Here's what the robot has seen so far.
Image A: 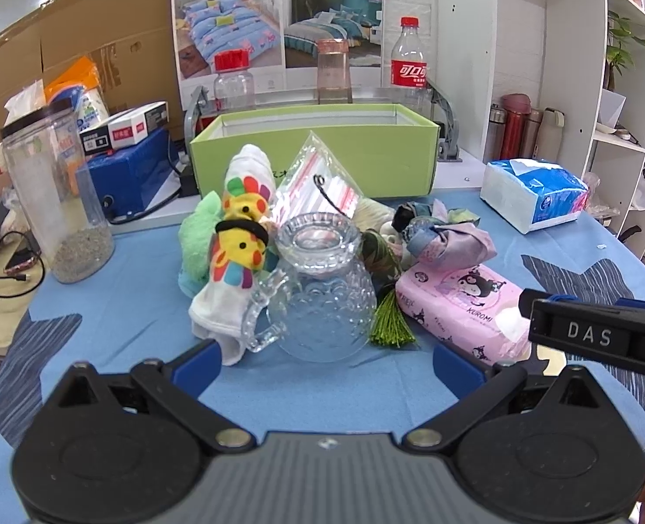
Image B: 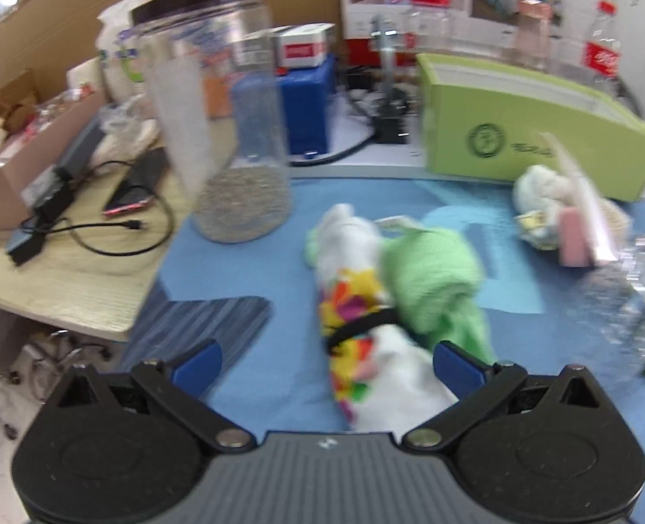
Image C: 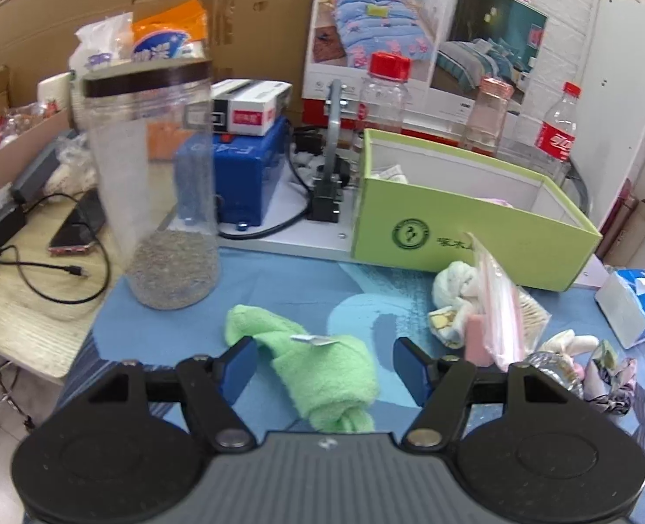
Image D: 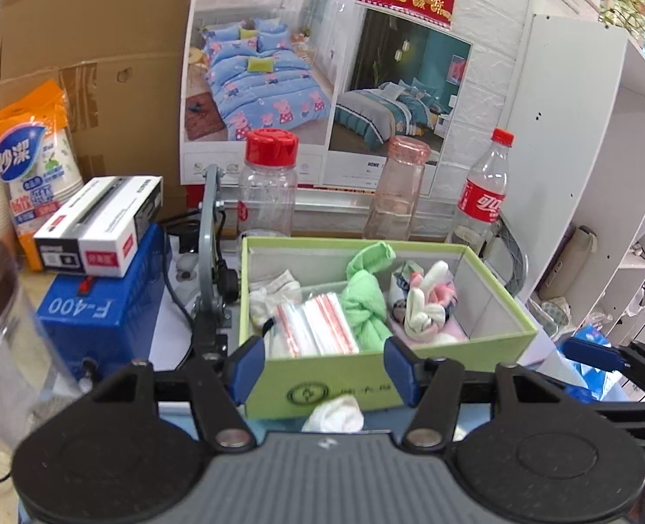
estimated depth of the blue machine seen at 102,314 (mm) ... 219
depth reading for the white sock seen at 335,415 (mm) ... 226
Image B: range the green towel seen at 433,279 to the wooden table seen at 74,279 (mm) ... 328
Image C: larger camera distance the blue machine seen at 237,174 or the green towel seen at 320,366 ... blue machine
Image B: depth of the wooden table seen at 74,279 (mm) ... 263
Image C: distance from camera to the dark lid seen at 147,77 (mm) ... 143
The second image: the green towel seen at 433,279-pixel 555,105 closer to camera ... green towel seen at 433,279
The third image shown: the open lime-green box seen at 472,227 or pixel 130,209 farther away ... open lime-green box seen at 472,227
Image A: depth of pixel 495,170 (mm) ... 360
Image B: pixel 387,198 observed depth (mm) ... 287
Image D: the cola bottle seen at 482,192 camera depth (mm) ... 385
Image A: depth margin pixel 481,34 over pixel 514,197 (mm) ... 55
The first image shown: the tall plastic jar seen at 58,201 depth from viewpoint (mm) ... 251
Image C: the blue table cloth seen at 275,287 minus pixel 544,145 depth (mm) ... -97
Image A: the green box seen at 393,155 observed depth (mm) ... 348
